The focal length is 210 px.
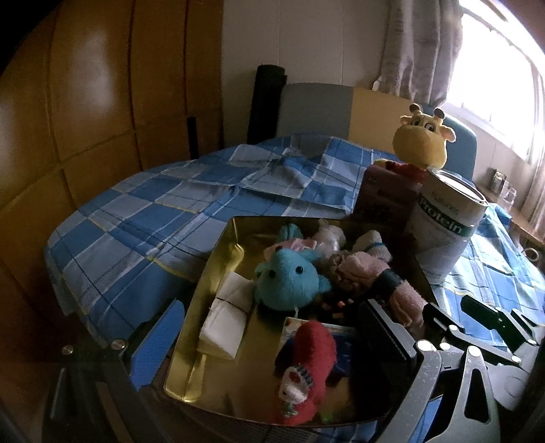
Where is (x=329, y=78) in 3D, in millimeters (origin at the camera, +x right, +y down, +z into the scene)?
(348, -942, 938)

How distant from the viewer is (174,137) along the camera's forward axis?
0.957m

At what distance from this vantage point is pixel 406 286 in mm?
189

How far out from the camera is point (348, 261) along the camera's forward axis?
0.233 meters

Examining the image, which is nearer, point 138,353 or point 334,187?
point 138,353

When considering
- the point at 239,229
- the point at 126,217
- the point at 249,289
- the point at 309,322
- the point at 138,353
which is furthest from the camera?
the point at 126,217

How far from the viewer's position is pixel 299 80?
100.5 centimetres

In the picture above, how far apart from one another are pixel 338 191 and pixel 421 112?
0.294 metres

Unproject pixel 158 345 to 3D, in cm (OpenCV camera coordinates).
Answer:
(-5.1, 4.9, 7.6)

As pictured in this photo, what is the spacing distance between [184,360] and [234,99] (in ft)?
4.989

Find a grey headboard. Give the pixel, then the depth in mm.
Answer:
[314, 109], 896 mm

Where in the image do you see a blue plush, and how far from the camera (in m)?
(289, 282), 0.217 m

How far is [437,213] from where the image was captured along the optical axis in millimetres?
230

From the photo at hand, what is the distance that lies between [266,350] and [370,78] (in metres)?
1.358

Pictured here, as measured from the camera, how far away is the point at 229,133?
136.6 centimetres

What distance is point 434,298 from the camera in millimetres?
186

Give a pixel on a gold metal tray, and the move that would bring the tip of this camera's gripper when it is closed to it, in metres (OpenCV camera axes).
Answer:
(217,269), offset (-0.072, 0.008, 0.148)

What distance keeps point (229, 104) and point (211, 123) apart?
21.3 cm

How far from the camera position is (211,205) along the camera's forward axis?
0.457 metres

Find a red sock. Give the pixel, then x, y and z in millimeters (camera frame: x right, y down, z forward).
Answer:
(309, 354), at (31, 93, 146)
